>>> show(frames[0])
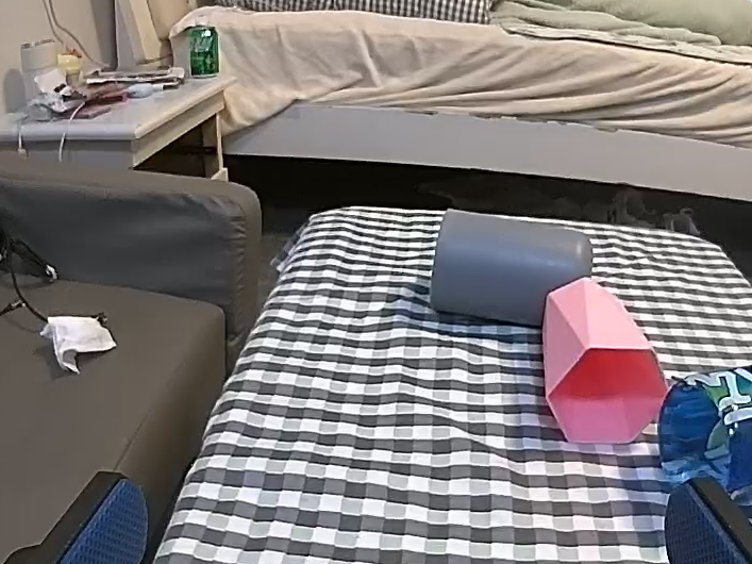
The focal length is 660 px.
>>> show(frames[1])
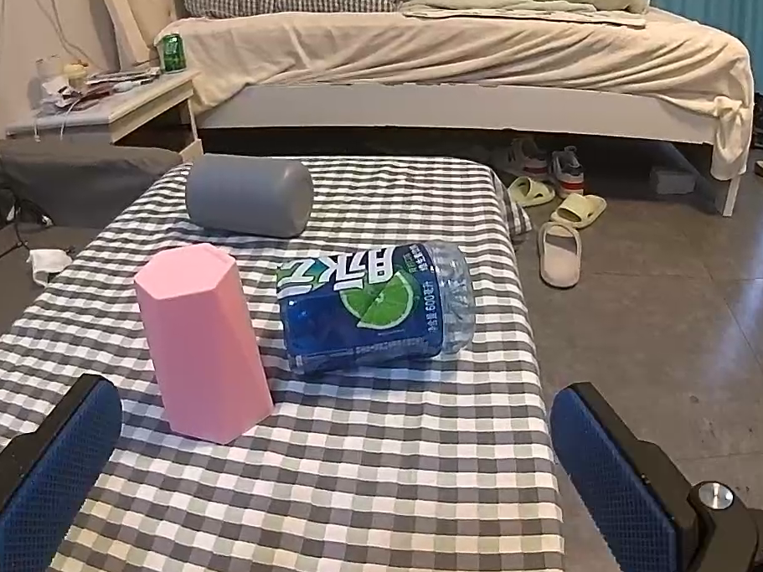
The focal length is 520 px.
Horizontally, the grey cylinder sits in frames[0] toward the right.
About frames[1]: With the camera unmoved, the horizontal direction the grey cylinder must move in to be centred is right.
